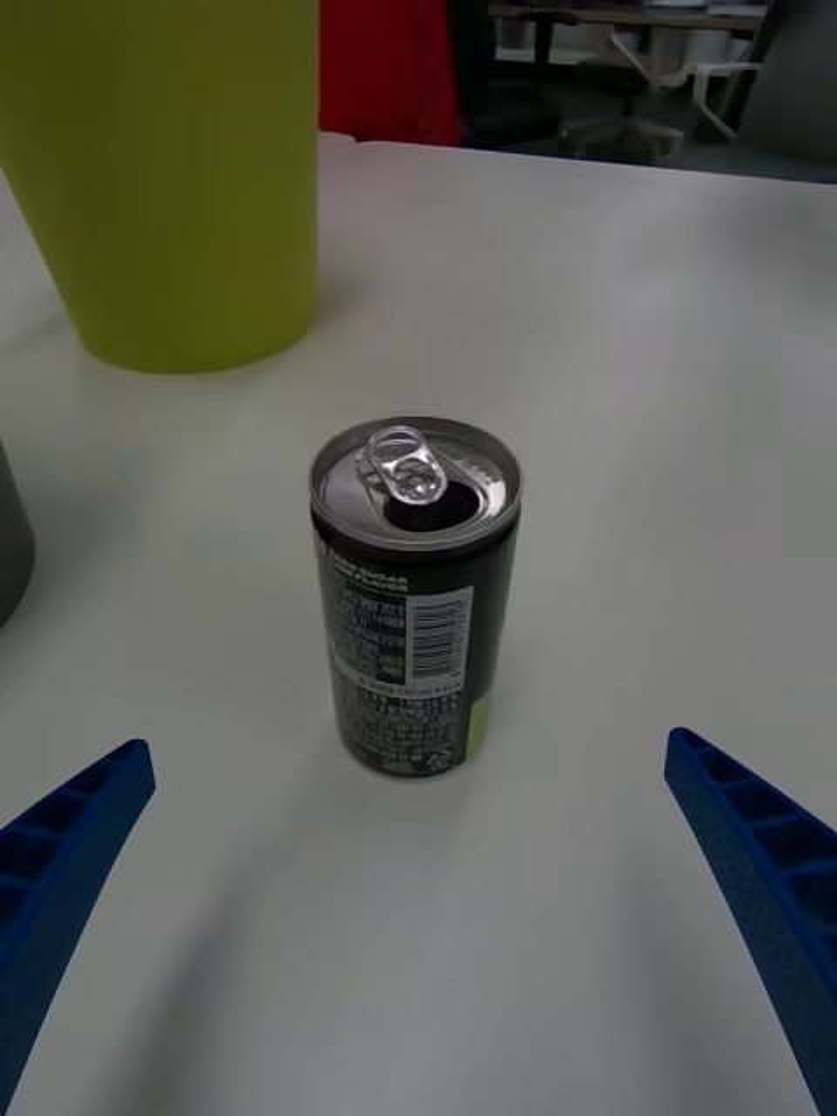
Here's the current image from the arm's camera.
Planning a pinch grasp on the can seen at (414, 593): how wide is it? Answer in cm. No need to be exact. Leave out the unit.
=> 5
